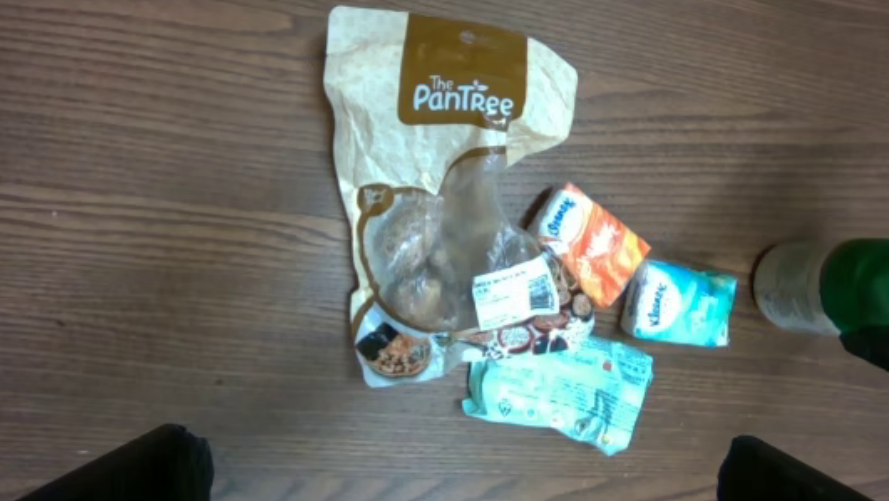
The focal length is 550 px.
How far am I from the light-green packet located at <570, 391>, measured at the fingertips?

Approx. 26.4 centimetres

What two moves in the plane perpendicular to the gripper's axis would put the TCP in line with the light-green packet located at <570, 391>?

Right 7.1 centimetres, down 15.1 centimetres

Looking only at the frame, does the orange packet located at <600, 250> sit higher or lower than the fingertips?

Higher

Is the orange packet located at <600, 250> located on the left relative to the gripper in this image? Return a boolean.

False

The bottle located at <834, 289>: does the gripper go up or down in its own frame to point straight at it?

Down

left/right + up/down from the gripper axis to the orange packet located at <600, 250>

Right 9.1 centimetres, down 7.3 centimetres

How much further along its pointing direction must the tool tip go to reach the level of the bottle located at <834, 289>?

Approx. 23.2 centimetres

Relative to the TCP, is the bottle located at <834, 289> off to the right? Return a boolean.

True

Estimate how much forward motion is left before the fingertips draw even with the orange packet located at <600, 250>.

Approx. 24.9 centimetres

